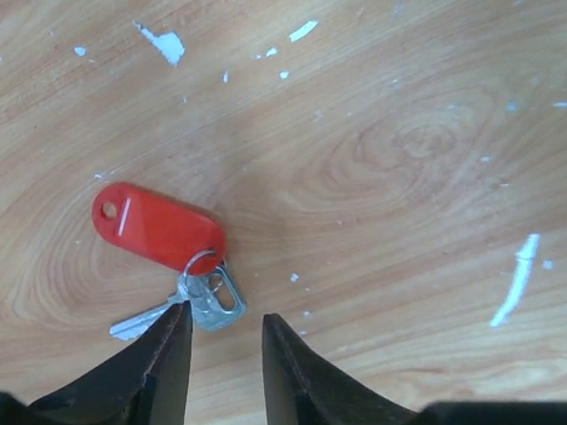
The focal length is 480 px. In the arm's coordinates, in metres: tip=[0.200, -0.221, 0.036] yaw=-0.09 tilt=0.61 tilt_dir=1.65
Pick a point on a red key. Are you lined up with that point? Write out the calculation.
Red key: pixel (162, 229)
Where the gripper would land, going straight down: (231, 299)
Error right in the image ≈ -0.023 m
Error up in the image ≈ 0.025 m
Image right, in the arm's axes = (cos(yaw), sin(yaw)) = (cos(-0.09), sin(-0.09)) = (0.996, -0.090)
Image up, in the arm's axes = (-sin(yaw), cos(yaw)) = (0.090, 0.996)
Move = error right × image right + error up × image up = -0.023 × (0.996, -0.090) + 0.025 × (0.090, 0.996) = (-0.021, 0.027) m
New position = tip + move = (0.200, -0.221) + (-0.021, 0.027) = (0.179, -0.194) m
Length of the move = √((-0.021)² + 0.027²) = 0.034 m
Lined up (within 0.02 m)? 0.034 ≥ 0.02, so no
